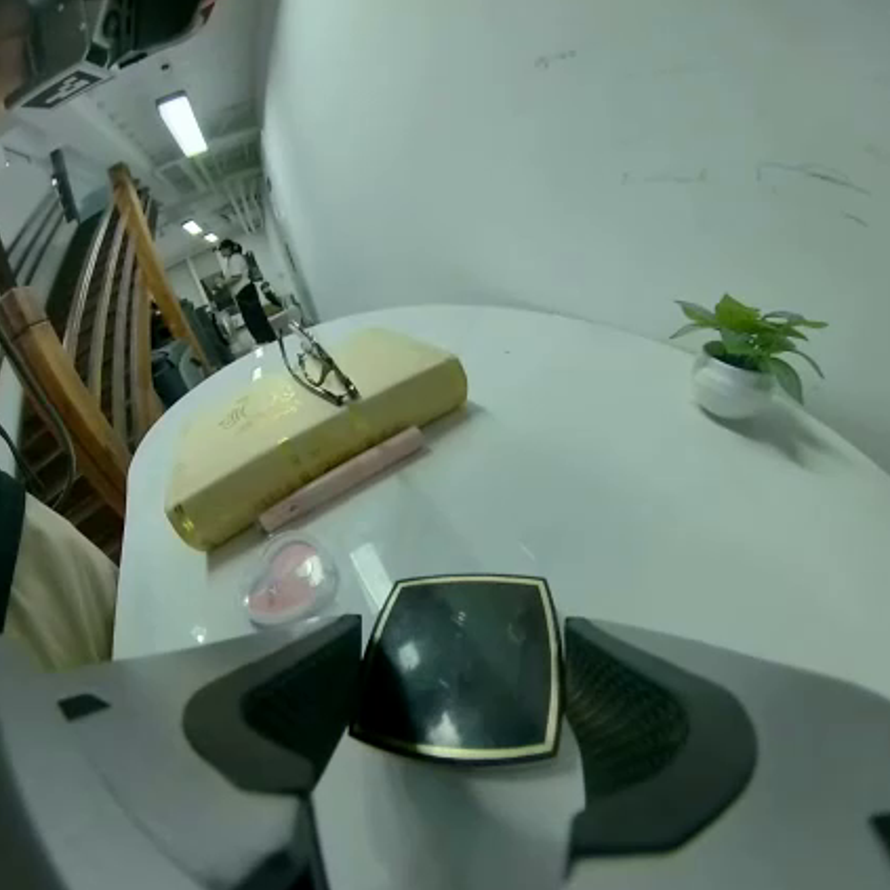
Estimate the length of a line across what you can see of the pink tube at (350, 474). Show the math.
Physical size ≈ 12.8 cm
Edges: (261, 525), (422, 435)
Apparent size = √((422 - 261)² + (525 - 435)²) = 184 px
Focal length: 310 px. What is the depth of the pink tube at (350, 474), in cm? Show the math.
Depth = focal length × physical size / apparent size = 310 × 12.8 / 184 = 21.6 cm
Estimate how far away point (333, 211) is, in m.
1.03
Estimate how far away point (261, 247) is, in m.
4.06
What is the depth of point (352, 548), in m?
0.18
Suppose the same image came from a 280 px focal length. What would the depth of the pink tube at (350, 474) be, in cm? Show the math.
Depth = focal length × physical size / apparent size = 280 × 12.8 / 184 = 19.5 cm
